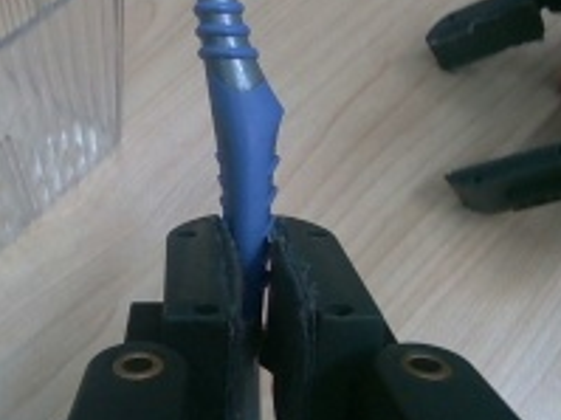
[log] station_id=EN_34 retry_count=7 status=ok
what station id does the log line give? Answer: EN_34
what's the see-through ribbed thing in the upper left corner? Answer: a clear plastic item, maybe a container
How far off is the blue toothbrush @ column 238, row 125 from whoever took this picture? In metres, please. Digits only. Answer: 0.093
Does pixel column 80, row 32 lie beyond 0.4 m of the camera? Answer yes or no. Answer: no
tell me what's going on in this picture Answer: a black gripper is holding a slim blue ridged handle, maybe a toothbrush, above a light wood-grain surface, with a clear ribbed plastic item at the upper left and another pair of dark jaws at the right.
